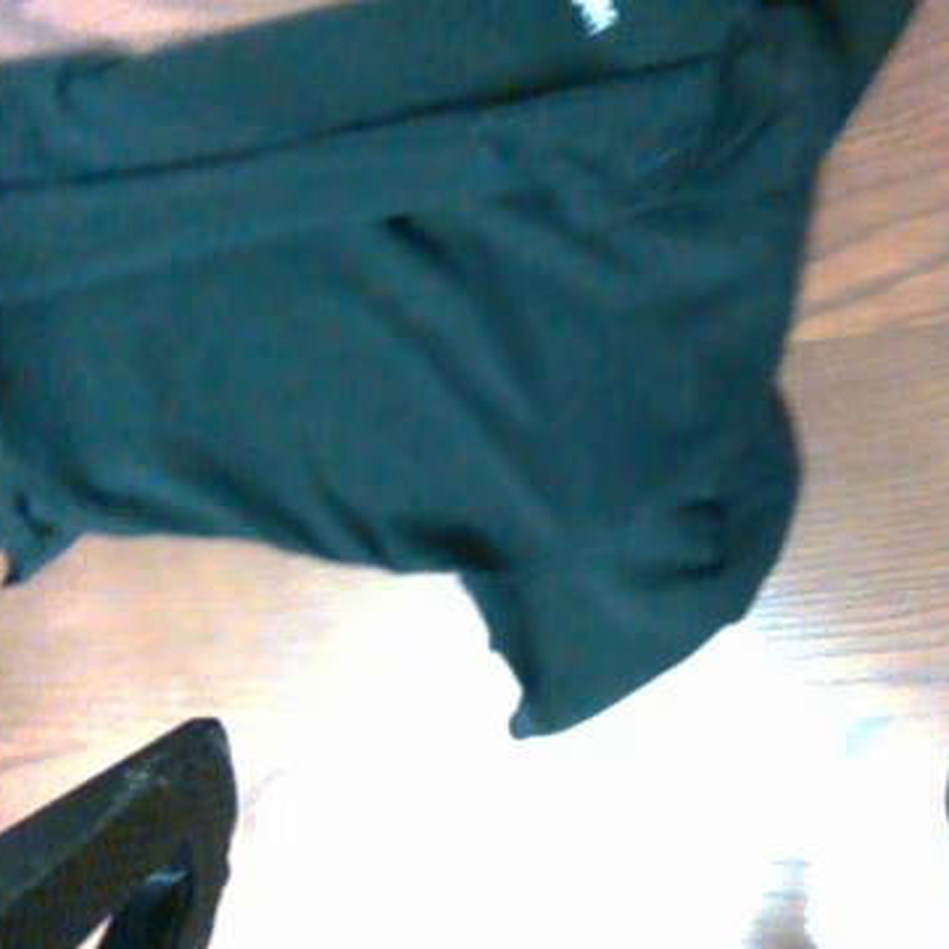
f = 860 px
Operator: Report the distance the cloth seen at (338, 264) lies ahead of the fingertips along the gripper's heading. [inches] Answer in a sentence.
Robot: Along the gripper's pointing direction, the cloth seen at (338, 264) lies ahead of the fingertips by 14.9 inches.
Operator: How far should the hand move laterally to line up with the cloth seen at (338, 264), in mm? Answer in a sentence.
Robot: For the fingers to line up with the cloth seen at (338, 264), the hand should shift 132 millimeters to the left.
